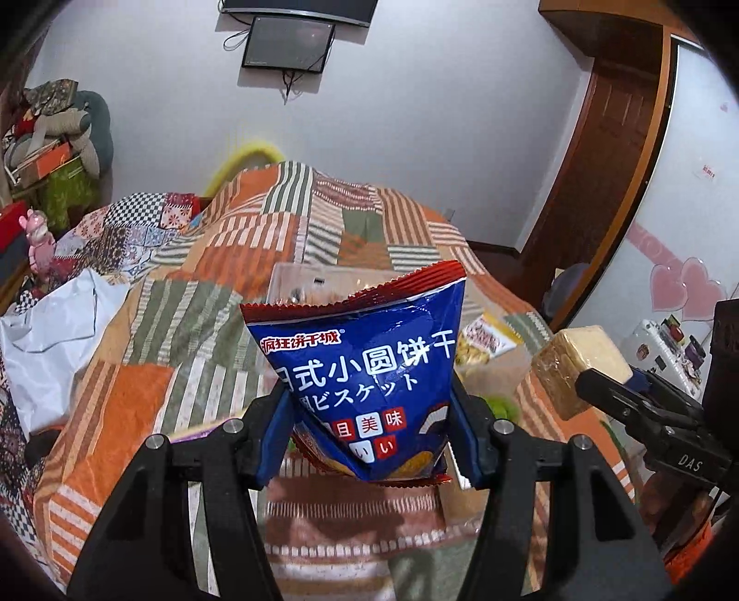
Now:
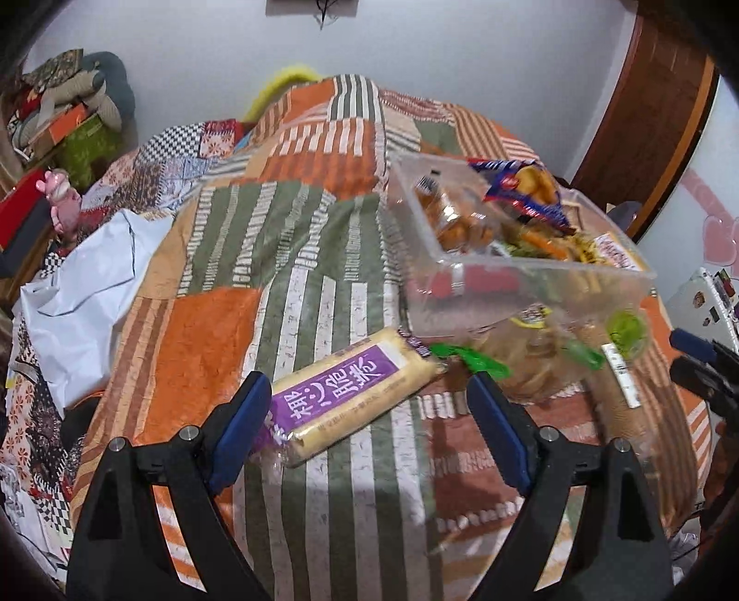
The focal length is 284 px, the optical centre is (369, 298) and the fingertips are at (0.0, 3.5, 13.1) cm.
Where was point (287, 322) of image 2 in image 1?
[187, 396]
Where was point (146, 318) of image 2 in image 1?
[100, 375]
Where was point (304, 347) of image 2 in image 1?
[196, 414]
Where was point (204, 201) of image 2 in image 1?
[146, 290]
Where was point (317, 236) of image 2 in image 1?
[216, 332]
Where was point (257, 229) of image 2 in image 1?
[177, 321]
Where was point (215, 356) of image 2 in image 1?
[143, 412]
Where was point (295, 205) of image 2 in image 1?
[207, 304]
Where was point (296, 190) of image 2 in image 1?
[210, 291]
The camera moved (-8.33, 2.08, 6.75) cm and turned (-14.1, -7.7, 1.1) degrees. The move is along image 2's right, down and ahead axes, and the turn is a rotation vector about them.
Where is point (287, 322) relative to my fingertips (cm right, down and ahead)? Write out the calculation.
Same point in image 1: (187, 396)
Lens distortion: too large to triangulate
Estimated depth ≈ 18.3 cm
Right of the camera = (x - centre x) · depth / focal length = (287 - 369) · 18.3 / 284 = -5.3 cm
Down from the camera = (y - centre y) · depth / focal length = (322 - 298) · 18.3 / 284 = 1.5 cm
Offset = (right, down, depth) - fingertips = (-5.3, 1.5, 18.3) - (0.0, 3.5, 13.1) = (-5.3, -2.0, 5.2) cm
Between the fingers? no
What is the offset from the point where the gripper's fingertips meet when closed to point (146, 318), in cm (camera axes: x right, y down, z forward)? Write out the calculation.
Same point in image 1: (100, 375)
Lens distortion: too large to triangulate
Estimated depth ≈ 20.4 cm
Right of the camera ≈ -20.8 cm
Down from the camera ≈ 1.8 cm
Offset = (right, down, depth) - fingertips = (-20.8, 1.8, 20.4) - (0.0, 3.5, 13.1) = (-20.8, -1.7, 7.3) cm
Between the fingers? no
